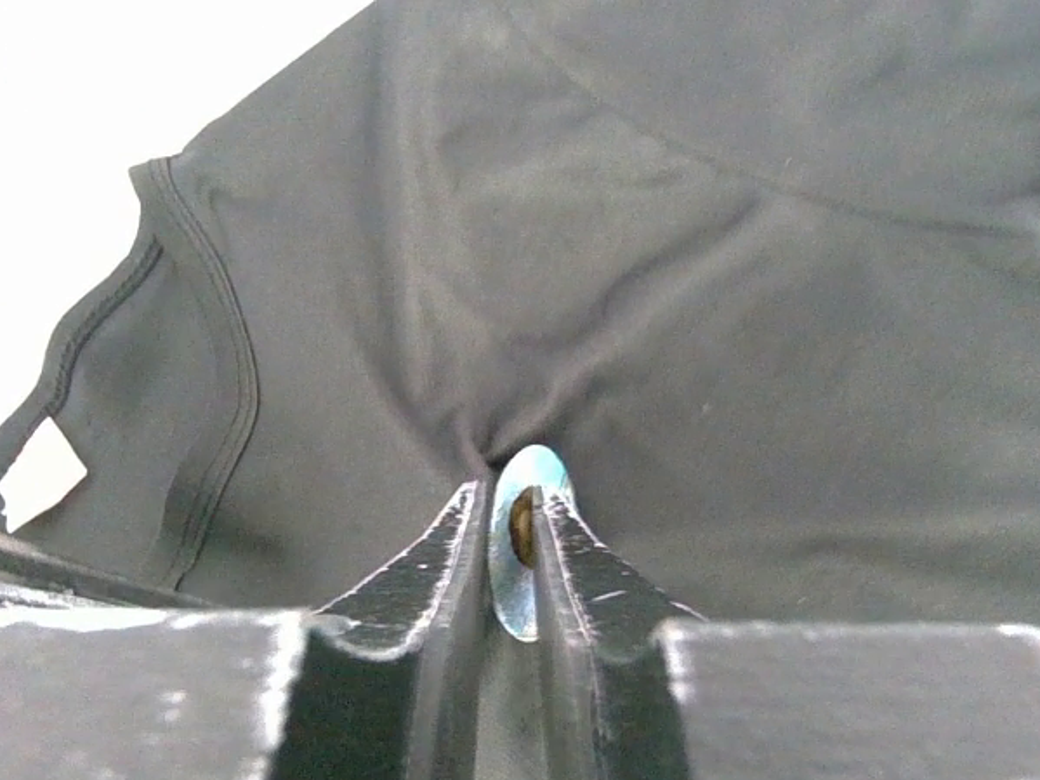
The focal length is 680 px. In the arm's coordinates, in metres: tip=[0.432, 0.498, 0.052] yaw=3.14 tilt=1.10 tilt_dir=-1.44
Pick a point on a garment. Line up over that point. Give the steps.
Garment: at (724, 252)
Going straight down, the gripper lands at: (534, 506)
Error right in the image ≈ 0.050 m
Error up in the image ≈ 0.060 m
Image right, in the arm's axes = (cos(yaw), sin(yaw)) = (cos(3.14), sin(3.14)) = (-1.000, 0.002)
Image up, in the arm's axes = (-sin(yaw), cos(yaw)) = (-0.002, -1.000)
Move = error right * image right + error up * image up = 0.050 * (-1.000, 0.002) + 0.060 * (-0.002, -1.000) = (-0.050, -0.060) m
Goal = tip + move = (0.432, 0.498) + (-0.050, -0.060) = (0.382, 0.438) m
Length of the move = sqrt((-0.050)^2 + (-0.060)^2) = 0.078 m
Lined up already (within 0.02 m)? 0.078 >= 0.02, so no
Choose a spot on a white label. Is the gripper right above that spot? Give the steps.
White label: at (46, 469)
Going straight down, the gripper lands at: (534, 506)
Error right in the image ≈ -0.154 m
Error up in the image ≈ 0.015 m
Image right, in the arm's axes = (cos(yaw), sin(yaw)) = (cos(3.14), sin(3.14)) = (-1.000, 0.002)
Image up, in the arm's axes = (-sin(yaw), cos(yaw)) = (-0.002, -1.000)
Move = error right * image right + error up * image up = -0.154 * (-1.000, 0.002) + 0.015 * (-0.002, -1.000) = (0.154, -0.015) m
Goal = tip + move = (0.432, 0.498) + (0.154, -0.015) = (0.586, 0.483) m
Length of the move = sqrt(0.154^2 + (-0.015)^2) = 0.155 m
Lined up (within 0.02 m)? 0.155 >= 0.02, so no
